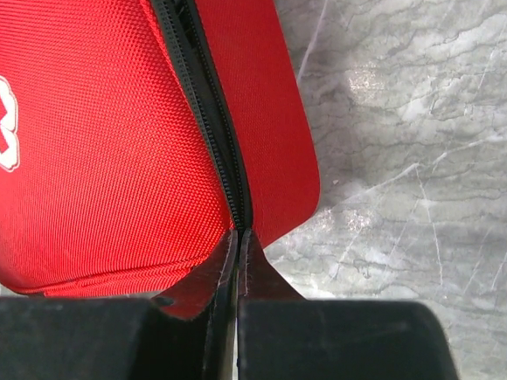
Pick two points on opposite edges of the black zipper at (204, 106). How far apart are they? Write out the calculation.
Physical size ≈ 1.4 cm
Opposite edges: (192, 111), (225, 100)
Apparent size = sqrt((225 - 192)^2 + (111 - 100)^2) = 35 px
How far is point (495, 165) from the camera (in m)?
0.166
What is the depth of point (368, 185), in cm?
20.0
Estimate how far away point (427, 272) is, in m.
0.192
